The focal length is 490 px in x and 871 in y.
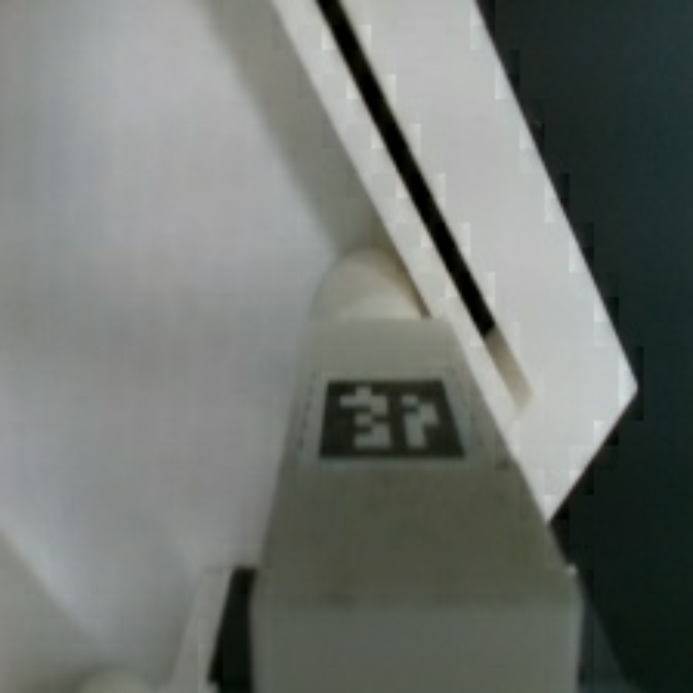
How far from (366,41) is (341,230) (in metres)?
0.039

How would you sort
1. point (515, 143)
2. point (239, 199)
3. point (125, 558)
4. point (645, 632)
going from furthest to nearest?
point (645, 632)
point (125, 558)
point (239, 199)
point (515, 143)

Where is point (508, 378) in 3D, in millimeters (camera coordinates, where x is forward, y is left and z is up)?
(123, -40, -5)

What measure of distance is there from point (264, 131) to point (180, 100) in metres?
0.021

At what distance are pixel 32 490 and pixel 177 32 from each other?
3.53 inches

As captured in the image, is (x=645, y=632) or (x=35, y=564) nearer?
(x=35, y=564)

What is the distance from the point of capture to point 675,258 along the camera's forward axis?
14.8cm

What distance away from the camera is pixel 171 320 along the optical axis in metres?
0.139

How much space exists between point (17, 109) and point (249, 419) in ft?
0.246

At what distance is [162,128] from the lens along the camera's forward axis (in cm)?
12.8

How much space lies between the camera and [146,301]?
0.138 metres

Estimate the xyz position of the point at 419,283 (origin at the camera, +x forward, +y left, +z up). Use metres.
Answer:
(0.114, -0.016, 0.008)

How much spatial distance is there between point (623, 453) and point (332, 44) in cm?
12.2

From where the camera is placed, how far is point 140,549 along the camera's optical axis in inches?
6.06

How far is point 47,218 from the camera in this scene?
131 millimetres

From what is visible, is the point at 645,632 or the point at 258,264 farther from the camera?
the point at 645,632

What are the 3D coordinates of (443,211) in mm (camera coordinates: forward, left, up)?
(111, -21, 17)

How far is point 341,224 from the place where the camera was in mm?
136

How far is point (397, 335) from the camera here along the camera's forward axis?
111mm

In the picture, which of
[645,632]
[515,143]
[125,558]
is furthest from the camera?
[645,632]

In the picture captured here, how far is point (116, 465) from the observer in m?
0.147

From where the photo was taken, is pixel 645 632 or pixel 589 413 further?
pixel 645 632

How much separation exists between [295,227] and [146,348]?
47mm
